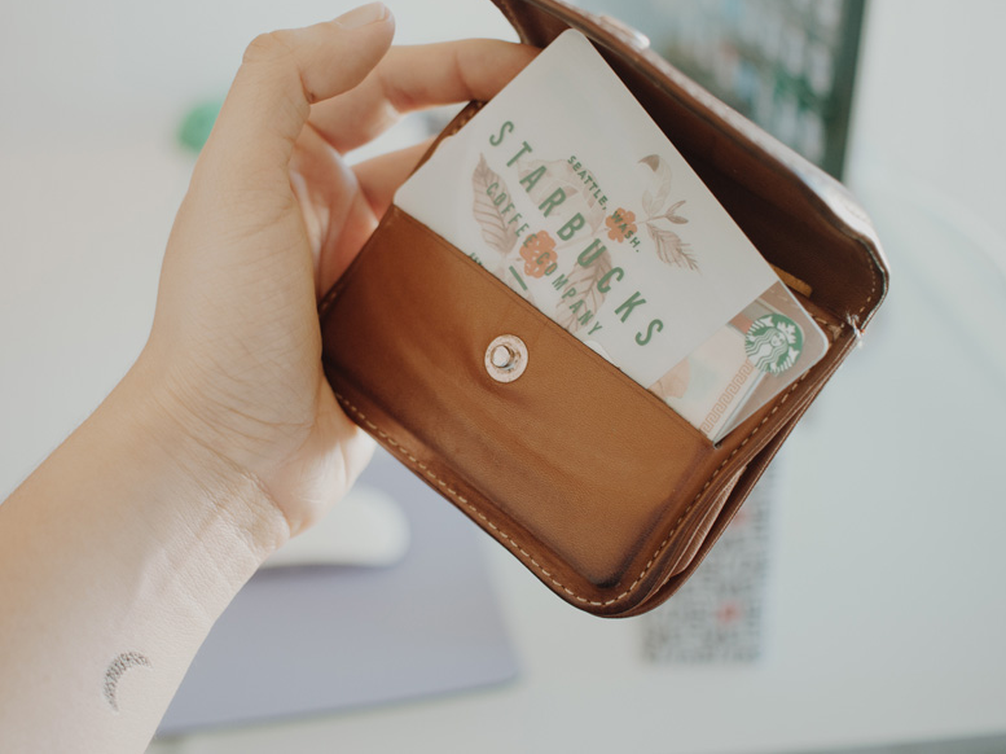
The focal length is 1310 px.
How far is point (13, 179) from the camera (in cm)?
43.3
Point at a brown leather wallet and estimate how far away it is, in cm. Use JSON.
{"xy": [574, 403], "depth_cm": 31.3}
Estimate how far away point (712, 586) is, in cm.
40.2
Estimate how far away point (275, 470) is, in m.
0.348
